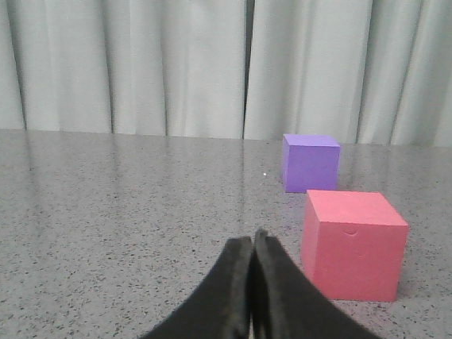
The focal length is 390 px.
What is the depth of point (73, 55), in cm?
67.6
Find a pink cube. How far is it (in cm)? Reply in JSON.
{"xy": [354, 237], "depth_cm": 26.1}
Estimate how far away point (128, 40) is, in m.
0.69
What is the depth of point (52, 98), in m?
0.71
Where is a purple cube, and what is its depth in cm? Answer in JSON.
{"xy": [310, 155], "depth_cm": 45.9}
